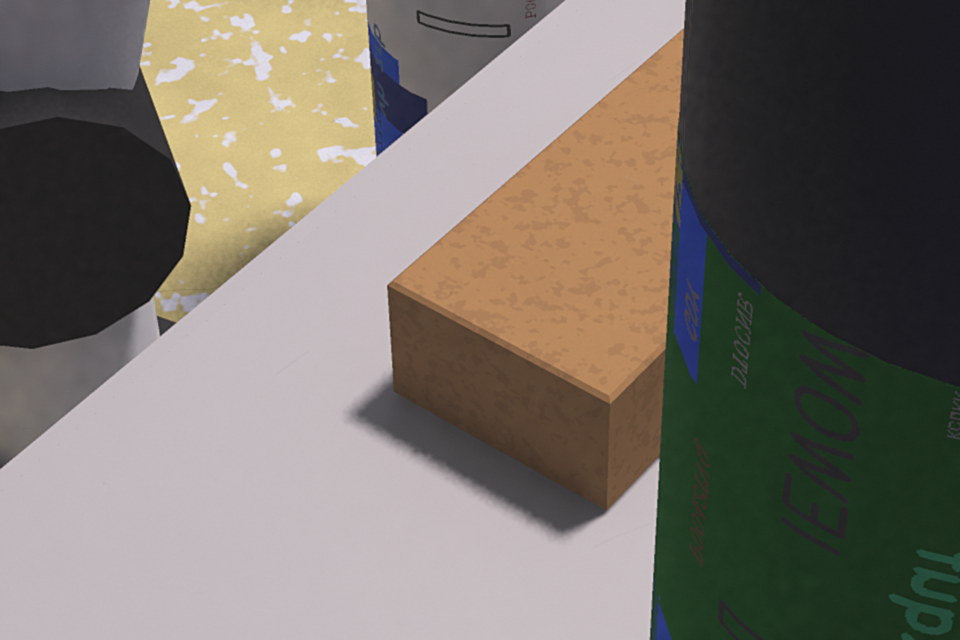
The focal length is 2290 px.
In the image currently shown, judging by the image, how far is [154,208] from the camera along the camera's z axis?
1.833 feet

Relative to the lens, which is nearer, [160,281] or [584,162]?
[584,162]

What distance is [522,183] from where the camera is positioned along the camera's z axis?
41.5cm

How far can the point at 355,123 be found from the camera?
2.611 ft

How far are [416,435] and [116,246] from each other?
17.7cm

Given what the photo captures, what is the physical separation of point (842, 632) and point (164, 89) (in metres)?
0.603

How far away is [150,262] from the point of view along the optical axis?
0.570 metres

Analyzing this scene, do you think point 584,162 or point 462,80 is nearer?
point 584,162

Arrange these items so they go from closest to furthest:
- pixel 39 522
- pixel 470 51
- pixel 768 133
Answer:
pixel 768 133 < pixel 39 522 < pixel 470 51

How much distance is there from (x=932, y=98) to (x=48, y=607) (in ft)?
0.763

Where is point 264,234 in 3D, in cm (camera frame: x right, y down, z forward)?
(-7.1, -2.8, 75.6)

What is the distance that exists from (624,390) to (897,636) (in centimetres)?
14.7

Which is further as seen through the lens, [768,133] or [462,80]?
[462,80]

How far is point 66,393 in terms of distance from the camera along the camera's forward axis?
0.607 metres

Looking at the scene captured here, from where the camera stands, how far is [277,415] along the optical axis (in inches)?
16.27

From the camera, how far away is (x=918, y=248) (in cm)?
19.9

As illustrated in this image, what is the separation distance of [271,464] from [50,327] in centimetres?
18.5

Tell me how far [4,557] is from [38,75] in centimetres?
17.7

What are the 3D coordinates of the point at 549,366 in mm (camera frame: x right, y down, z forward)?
(12, 8, 382)

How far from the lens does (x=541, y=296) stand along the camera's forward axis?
39.3 cm

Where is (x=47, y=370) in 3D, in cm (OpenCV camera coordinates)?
(-11.3, 1.3, 59.9)

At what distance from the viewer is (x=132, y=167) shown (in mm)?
548

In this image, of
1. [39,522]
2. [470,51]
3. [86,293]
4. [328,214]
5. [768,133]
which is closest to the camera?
[768,133]
